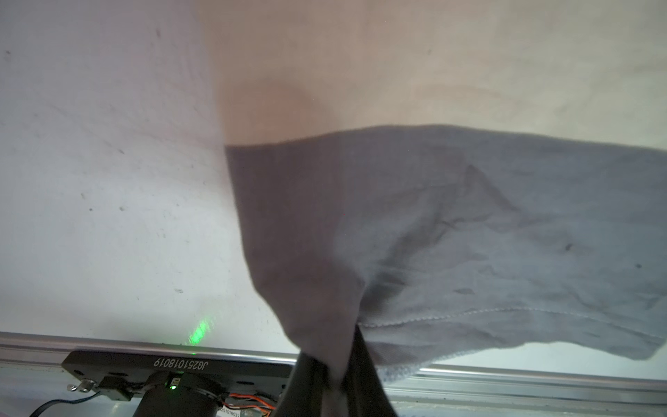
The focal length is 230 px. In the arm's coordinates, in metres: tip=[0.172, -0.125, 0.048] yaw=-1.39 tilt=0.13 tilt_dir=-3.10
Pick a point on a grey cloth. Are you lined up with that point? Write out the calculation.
Grey cloth: at (543, 274)
Going straight down, the gripper lands at: (334, 260)
Gap right in the picture: about 0.091 m
Gap up in the picture: about 0.015 m (as if seen from straight overhead; perspective puts the point's pixel below the landing spot)
Picture right, in the arm's axes = (cos(yaw), sin(yaw)) = (cos(-1.39), sin(-1.39)) = (0.180, -0.984)
Picture up, in the arm's axes = (-sin(yaw), cos(yaw)) = (0.984, 0.180)
Move = gap right * picture right + gap up * picture up = 0.091 * (0.180, -0.984) + 0.015 * (0.984, 0.180) = (0.031, -0.087) m
Goal = tip + move = (0.172, -0.125) + (0.031, -0.087) = (0.203, -0.212) m
Distance to move = sqrt(0.031^2 + (-0.087)^2) = 0.092 m
Lined up (within 0.02 m)? 0.092 >= 0.02, so no
